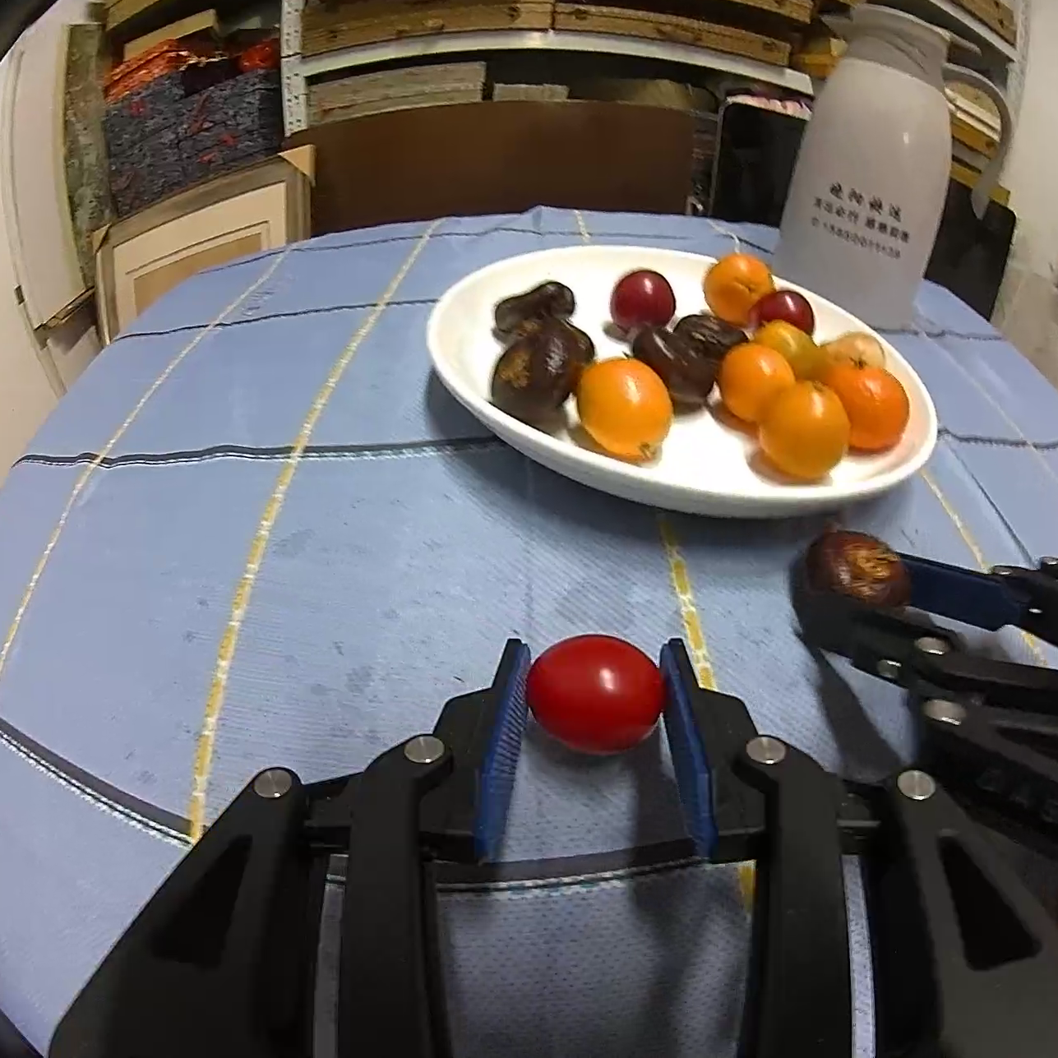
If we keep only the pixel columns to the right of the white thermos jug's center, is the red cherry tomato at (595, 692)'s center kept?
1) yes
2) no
2
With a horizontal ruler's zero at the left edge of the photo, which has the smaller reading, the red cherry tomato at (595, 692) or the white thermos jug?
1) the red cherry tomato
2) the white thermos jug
1
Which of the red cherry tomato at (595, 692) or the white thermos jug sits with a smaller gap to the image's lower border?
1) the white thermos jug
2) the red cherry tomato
2
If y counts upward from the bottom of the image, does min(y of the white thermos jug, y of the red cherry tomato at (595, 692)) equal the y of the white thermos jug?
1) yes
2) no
2
